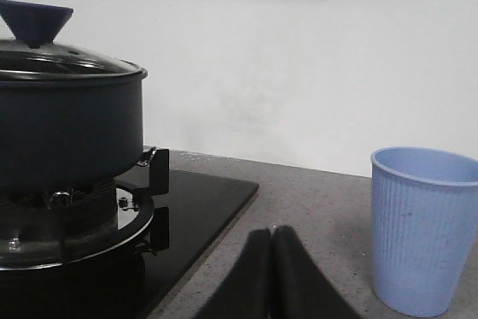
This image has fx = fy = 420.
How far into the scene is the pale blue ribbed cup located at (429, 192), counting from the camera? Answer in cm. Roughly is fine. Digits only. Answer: 26
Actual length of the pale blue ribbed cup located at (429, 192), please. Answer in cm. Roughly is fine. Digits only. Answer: 12
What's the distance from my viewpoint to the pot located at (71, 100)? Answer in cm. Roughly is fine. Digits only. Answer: 30
